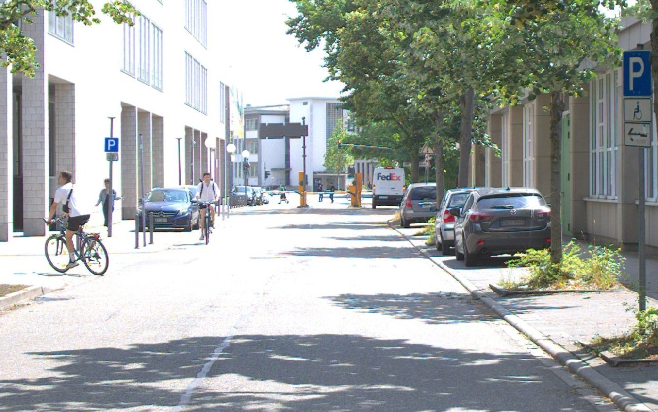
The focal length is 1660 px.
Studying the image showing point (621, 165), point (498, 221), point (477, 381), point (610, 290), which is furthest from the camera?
point (621, 165)

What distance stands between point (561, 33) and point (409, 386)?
955cm

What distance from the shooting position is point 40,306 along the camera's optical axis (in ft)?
72.6

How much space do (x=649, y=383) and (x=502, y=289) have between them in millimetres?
11806

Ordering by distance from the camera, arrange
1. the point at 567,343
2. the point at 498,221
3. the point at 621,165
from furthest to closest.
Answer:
the point at 621,165
the point at 498,221
the point at 567,343

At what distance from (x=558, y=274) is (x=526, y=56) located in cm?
320

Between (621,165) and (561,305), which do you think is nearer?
(561,305)

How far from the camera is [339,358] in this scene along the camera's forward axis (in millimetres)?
14866

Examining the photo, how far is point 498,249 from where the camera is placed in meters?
31.1

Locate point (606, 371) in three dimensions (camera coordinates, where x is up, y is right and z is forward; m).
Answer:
(-1.34, 2.25, 13.46)

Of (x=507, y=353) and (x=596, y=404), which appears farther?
(x=507, y=353)

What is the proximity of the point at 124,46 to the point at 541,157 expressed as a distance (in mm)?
16162

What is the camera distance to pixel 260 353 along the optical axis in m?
15.2

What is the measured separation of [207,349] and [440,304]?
6.54m

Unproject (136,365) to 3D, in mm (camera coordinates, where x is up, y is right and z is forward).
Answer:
(-1357, -1656, 14343)

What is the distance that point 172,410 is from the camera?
1143 centimetres

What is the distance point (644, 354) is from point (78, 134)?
4164 centimetres

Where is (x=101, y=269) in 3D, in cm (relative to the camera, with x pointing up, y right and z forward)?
(-118, -421, 3091)

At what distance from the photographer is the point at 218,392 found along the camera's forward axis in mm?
12303

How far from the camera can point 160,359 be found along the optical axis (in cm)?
1477

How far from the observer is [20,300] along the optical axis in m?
22.3

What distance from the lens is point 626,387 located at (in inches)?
485

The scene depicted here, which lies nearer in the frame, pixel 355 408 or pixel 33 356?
pixel 355 408
